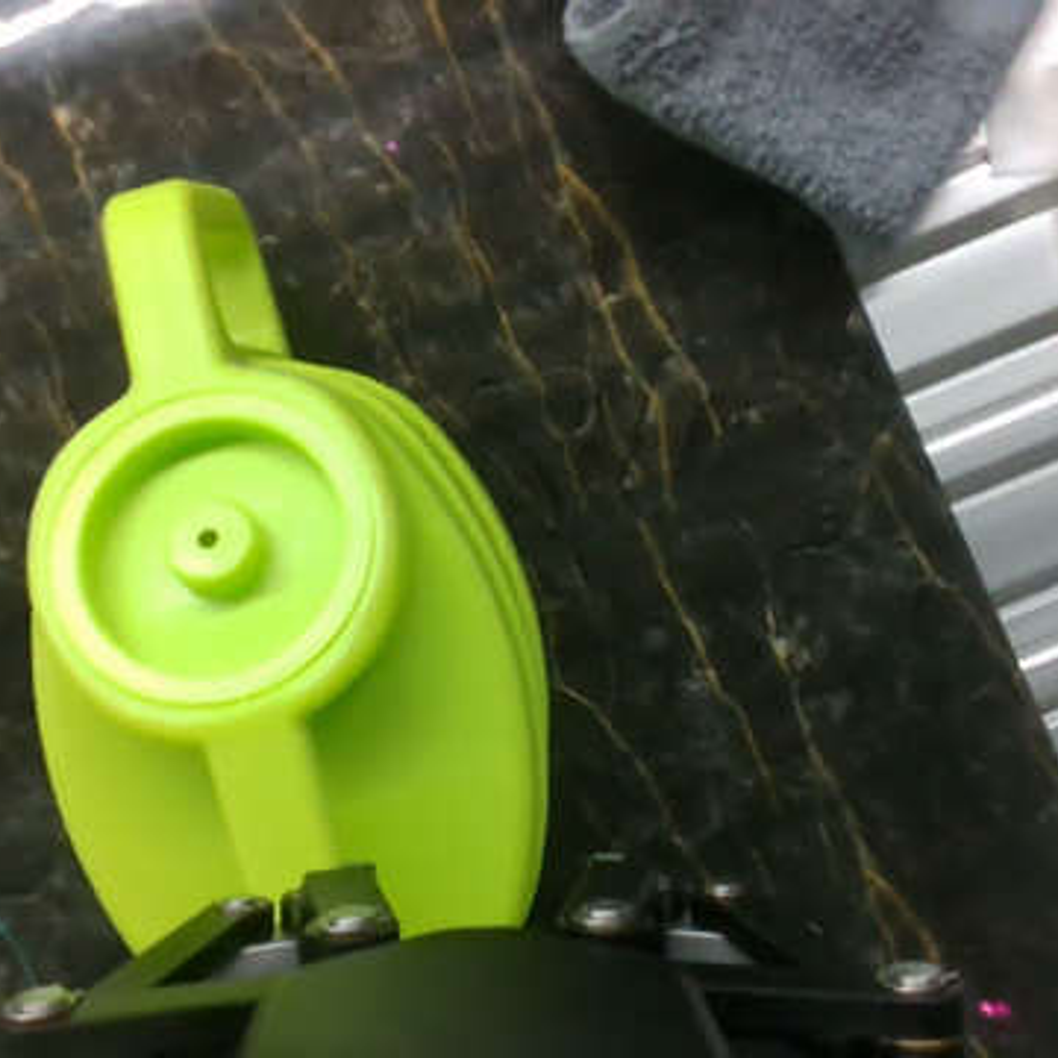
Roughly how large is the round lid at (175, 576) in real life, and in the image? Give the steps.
Actual size ≈ 7.7 cm
Endpoints: (44, 620), (389, 505)
Size in pixels = √((389 - 44)² + (620 - 505)²) = 364 px
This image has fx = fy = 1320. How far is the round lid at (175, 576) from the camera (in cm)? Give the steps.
Distance from the camera = focal length × actual size / size in pixels = 1320 × 7.7 / 364 = 27.9 cm
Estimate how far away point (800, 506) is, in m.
0.447
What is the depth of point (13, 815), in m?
0.448
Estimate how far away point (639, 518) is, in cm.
44.7
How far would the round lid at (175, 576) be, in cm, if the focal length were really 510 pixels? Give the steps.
Distance from the camera = focal length × actual size / size in pixels = 510 × 7.7 / 364 = 10.8 cm
